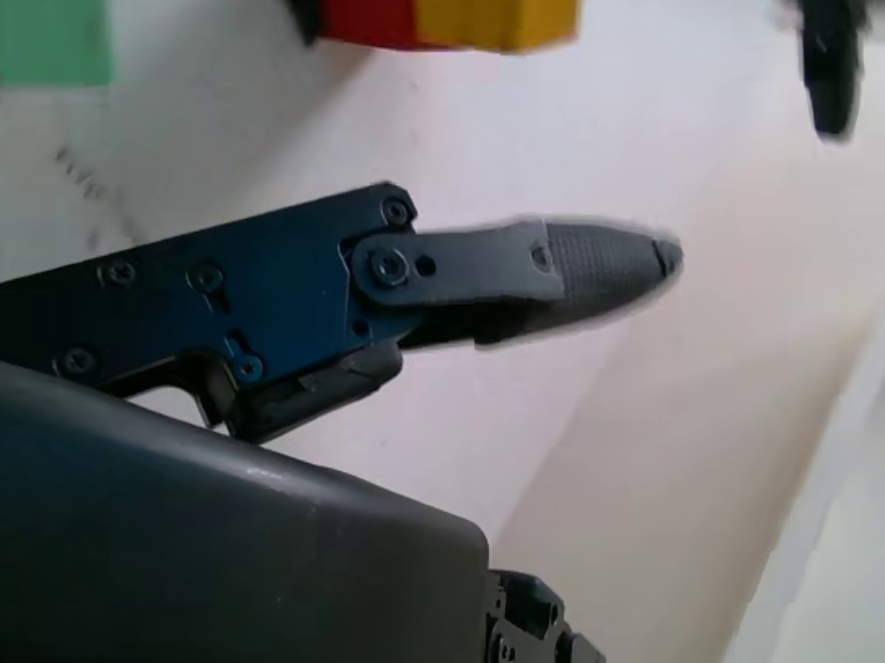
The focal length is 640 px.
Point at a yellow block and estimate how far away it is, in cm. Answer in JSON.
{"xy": [489, 13], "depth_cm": 22.1}
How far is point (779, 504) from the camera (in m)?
0.71
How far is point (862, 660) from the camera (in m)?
0.71
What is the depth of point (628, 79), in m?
0.52
